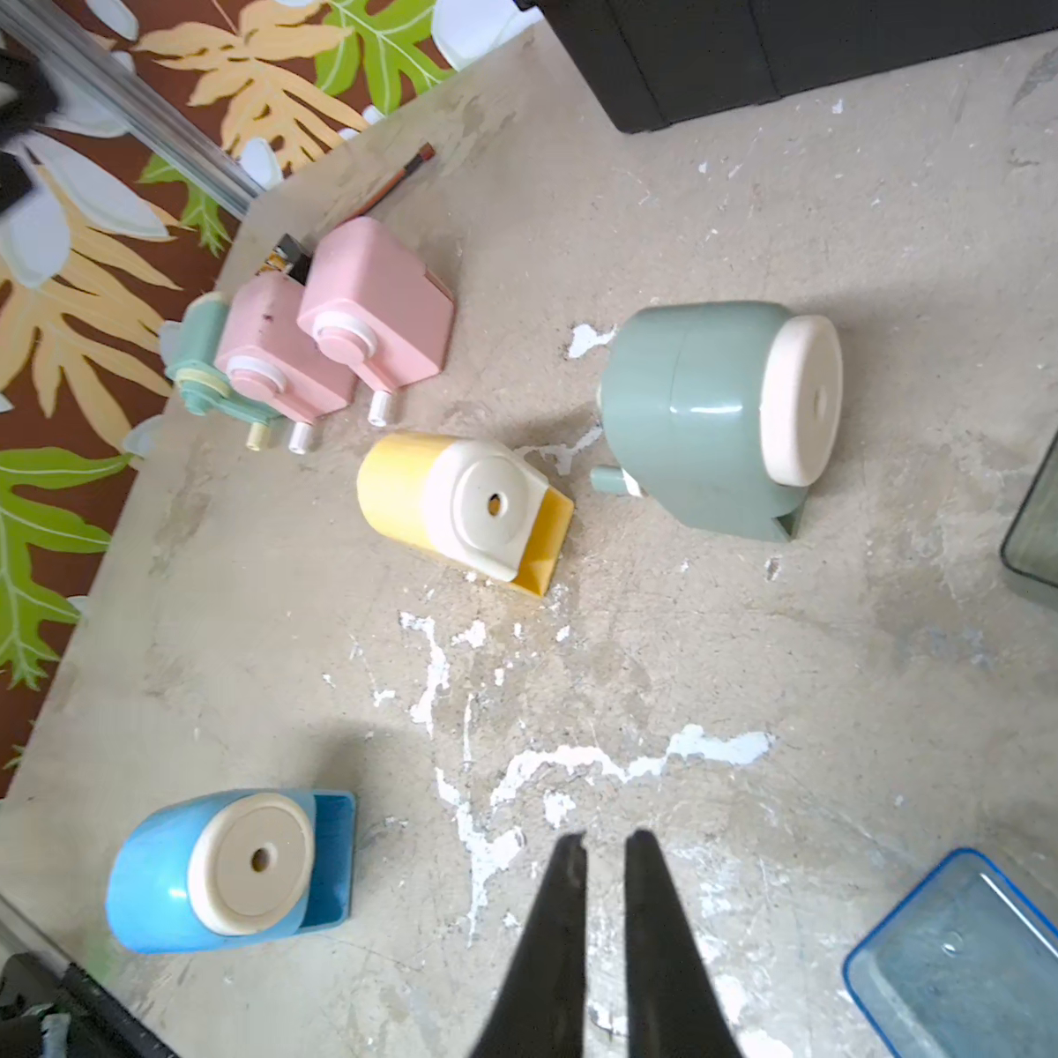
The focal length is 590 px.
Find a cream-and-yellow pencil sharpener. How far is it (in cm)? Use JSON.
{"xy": [446, 494], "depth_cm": 22.3}
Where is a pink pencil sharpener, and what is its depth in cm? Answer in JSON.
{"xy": [376, 317], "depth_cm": 35.0}
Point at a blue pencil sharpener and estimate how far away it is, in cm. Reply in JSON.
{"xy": [228, 872], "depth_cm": 23.3}
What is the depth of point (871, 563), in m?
0.217
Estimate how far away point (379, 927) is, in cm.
27.7
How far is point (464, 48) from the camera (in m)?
0.578
